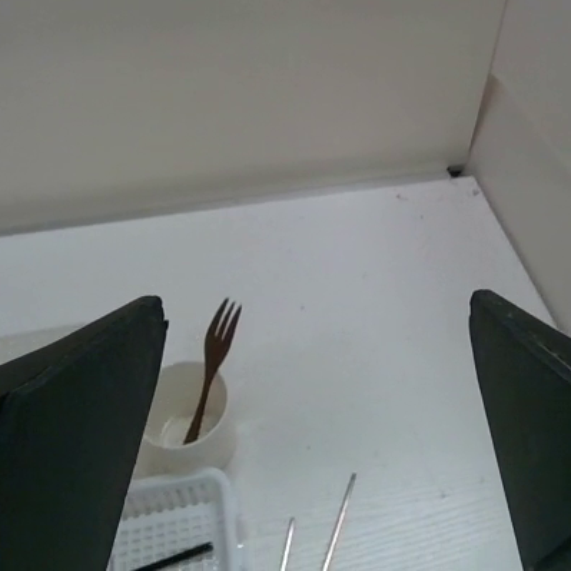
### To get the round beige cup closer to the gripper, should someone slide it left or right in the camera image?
right

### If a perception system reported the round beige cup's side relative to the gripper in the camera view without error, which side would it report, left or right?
left

